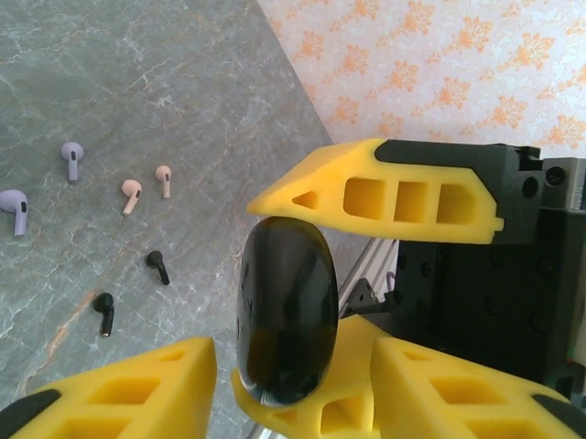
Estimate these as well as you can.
In camera coordinates, the glossy black charging case seen at <286, 312> has a depth of 3 inches.
The nearer to the camera, of pixel <319, 248> and pixel <143, 267>, is pixel <319, 248>.
The image puts pixel <261, 403> at a depth of 4 inches.
The distance from the camera to pixel <222, 48> comes out to 21 inches.
